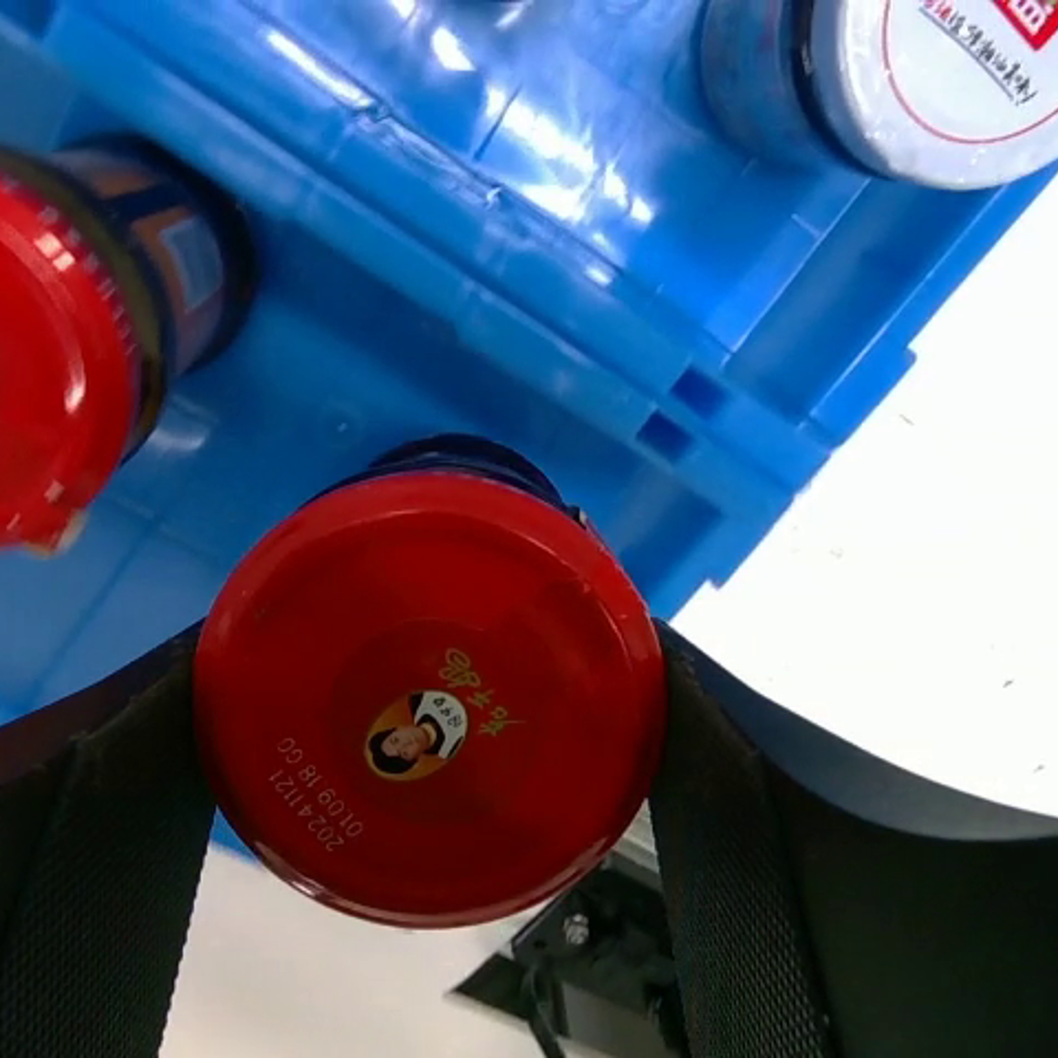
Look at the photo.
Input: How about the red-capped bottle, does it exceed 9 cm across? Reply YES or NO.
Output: NO
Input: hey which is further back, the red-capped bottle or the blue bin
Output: The blue bin is further away.
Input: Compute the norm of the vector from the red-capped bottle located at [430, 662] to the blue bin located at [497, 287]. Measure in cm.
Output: Looks like 7.6 cm.
